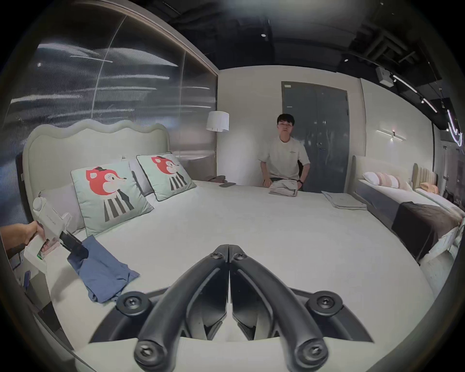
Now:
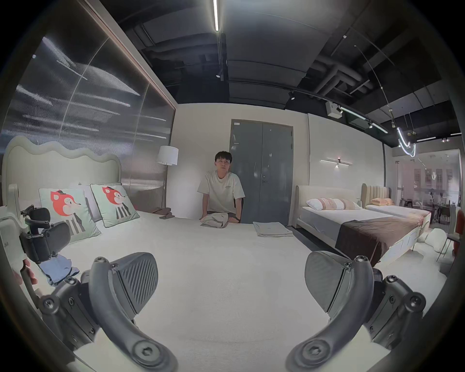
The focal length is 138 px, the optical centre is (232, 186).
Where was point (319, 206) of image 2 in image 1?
[375, 180]
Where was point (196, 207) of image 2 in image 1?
[249, 175]
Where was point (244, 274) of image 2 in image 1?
[340, 252]
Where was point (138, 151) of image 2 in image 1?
[185, 120]
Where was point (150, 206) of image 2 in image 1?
[203, 175]
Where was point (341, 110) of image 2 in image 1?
[394, 78]
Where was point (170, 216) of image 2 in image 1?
[230, 184]
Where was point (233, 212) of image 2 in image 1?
[297, 180]
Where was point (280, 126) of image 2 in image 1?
[334, 90]
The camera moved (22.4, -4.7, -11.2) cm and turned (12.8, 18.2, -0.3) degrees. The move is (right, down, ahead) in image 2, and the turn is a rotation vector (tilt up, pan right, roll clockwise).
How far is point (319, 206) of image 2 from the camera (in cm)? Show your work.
Match in image 1: (375, 180)
Lens distortion: too large to triangulate
Depth by eye ≈ 227.4 cm
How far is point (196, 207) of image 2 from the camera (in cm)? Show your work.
Match in image 1: (249, 175)
Lens distortion: small
Corrected for the turn = (249, 175) rotated by (-12.8, -18.2, 0.3) degrees = (204, 206)
Parallax in x = 204 − 196 = 8 px, too small to triangulate
Depth by eye ≈ 282.2 cm
